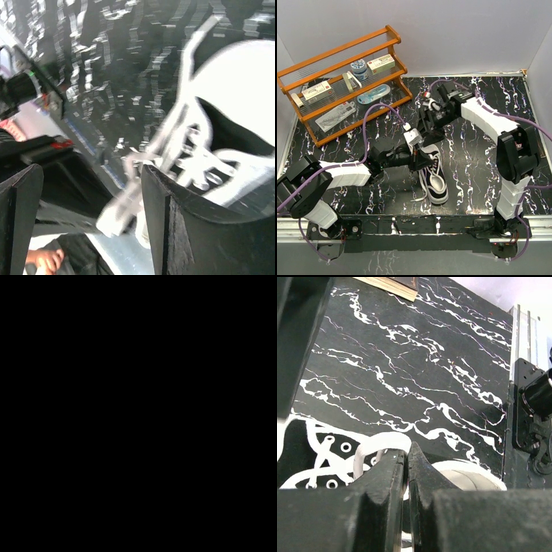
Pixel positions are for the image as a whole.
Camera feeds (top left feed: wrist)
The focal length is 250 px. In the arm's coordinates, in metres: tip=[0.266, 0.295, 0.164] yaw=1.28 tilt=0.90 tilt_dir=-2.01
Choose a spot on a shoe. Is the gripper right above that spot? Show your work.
Shoe: pixel (273, 109)
Spot straight below the gripper: (195, 104)
Error right in the image ≈ 0.049 m
Error up in the image ≈ 0.024 m, ignoring height (the point only appears below the landing spot because of the viewpoint)
Image right, in the arm's axes = (cos(yaw), sin(yaw)) = (cos(1.28), sin(1.28)) = (0.287, 0.958)
Image up, in the arm's axes = (-sin(yaw), cos(yaw)) = (-0.958, 0.287)
Move = error right × image right + error up × image up = 0.049 × (0.287, 0.958) + 0.024 × (-0.958, 0.287) = (-0.009, 0.054) m
New position = tip + move = (0.266, 0.295) + (-0.009, 0.054) = (0.257, 0.349) m
Length of the move = √((-0.009)² + 0.054²) = 0.055 m
Lined up (within 0.02 m)? 0.055 ≥ 0.02, so no
